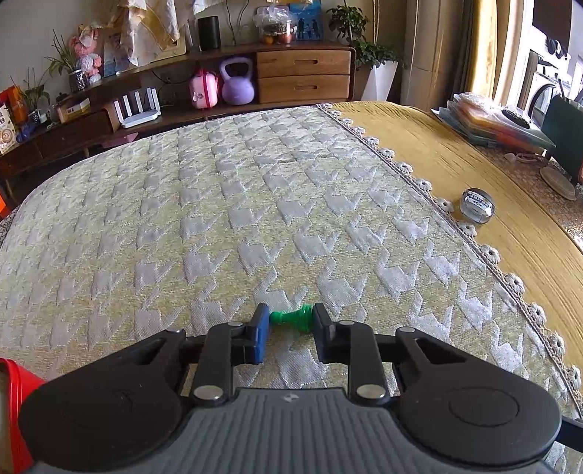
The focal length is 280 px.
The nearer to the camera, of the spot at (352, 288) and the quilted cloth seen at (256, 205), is the spot at (352, 288).
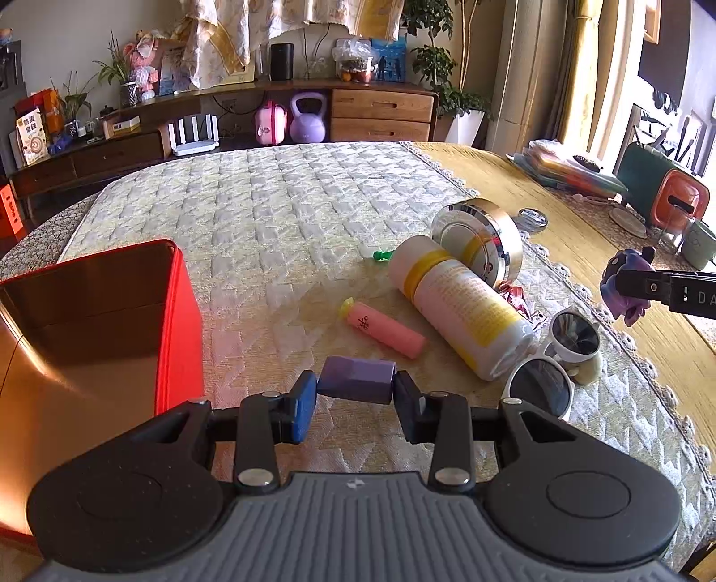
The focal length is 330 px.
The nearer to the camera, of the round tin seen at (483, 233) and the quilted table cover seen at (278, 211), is the round tin.
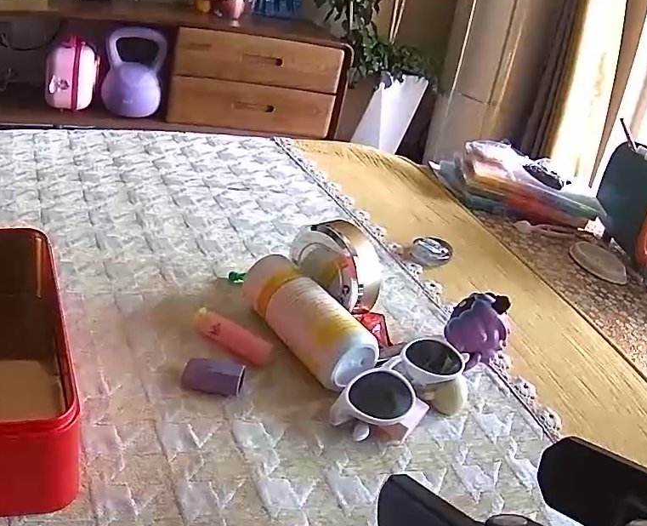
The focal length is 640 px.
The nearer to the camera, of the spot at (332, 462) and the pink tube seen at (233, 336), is the spot at (332, 462).
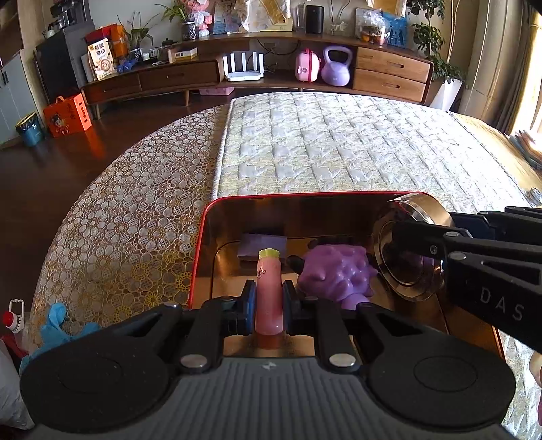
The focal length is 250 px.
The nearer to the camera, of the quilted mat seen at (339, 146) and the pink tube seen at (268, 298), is the pink tube.
